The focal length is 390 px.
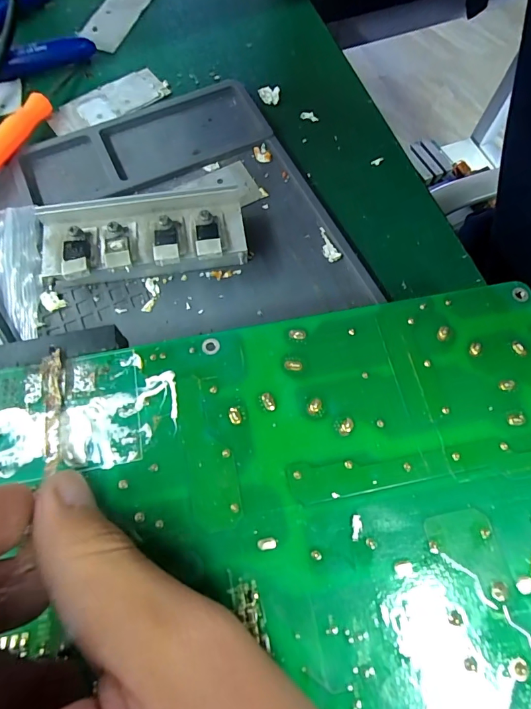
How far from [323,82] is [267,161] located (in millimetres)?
72

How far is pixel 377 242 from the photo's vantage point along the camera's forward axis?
194 millimetres

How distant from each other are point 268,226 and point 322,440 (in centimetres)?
11.8

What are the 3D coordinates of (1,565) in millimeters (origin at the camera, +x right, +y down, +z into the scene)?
(-59, 48, 87)

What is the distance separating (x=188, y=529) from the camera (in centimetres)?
11.3

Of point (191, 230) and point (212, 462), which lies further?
point (191, 230)

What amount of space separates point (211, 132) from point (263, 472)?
0.19 meters

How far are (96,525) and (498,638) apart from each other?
0.11 metres

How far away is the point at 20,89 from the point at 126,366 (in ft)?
0.70

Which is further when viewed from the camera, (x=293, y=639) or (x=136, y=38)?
(x=136, y=38)

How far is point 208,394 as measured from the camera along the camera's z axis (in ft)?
0.42

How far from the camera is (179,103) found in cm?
22.1

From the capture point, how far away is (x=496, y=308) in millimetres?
142

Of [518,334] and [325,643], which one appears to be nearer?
[325,643]

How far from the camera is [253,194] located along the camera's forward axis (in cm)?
20.1

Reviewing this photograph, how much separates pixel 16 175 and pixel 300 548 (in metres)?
0.22

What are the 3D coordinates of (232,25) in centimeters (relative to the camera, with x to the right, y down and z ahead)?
(-2.1, -21.1, 24.9)

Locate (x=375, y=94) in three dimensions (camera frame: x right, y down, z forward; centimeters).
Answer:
(37.0, -87.1, 130.0)

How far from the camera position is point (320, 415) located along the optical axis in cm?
12.6

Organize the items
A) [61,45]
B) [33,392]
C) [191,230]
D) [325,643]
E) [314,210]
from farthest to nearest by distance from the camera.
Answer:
[61,45]
[314,210]
[191,230]
[33,392]
[325,643]

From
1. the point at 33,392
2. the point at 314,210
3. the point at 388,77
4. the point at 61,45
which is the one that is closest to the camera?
the point at 33,392

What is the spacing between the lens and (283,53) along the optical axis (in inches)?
9.50

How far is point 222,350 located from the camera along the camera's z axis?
0.441 ft
